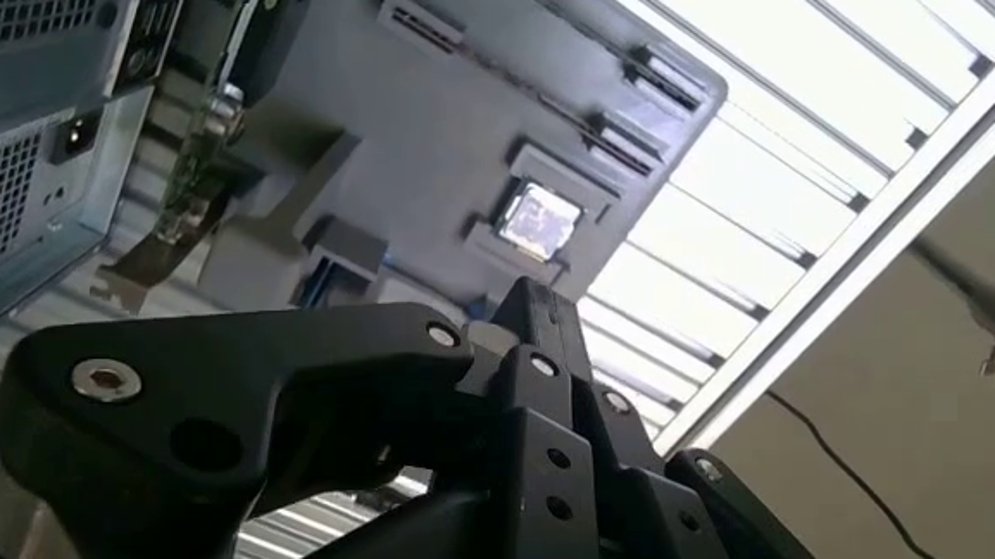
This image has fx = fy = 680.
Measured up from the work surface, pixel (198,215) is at 6.0 cm.
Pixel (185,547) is 30.0 cm above the work surface.
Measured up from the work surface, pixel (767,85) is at 0.0 cm.
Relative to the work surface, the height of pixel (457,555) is 29.3 cm.
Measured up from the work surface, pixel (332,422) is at 27.0 cm.
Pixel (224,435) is 29.0 cm above the work surface.
